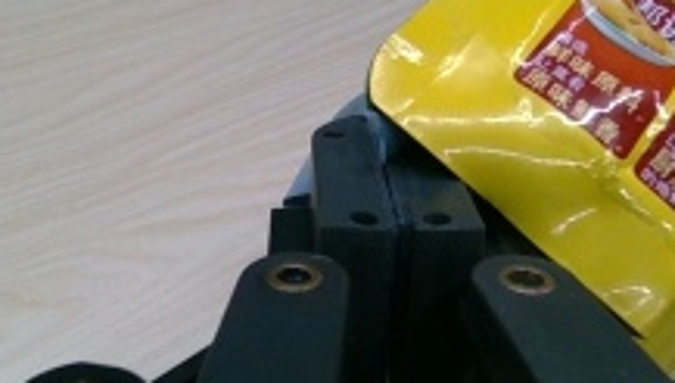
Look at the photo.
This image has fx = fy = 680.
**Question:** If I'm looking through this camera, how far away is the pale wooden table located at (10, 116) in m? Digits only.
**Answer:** 0.33

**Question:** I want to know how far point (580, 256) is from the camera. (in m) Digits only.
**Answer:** 0.10

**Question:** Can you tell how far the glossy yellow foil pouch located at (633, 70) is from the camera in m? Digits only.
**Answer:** 0.10

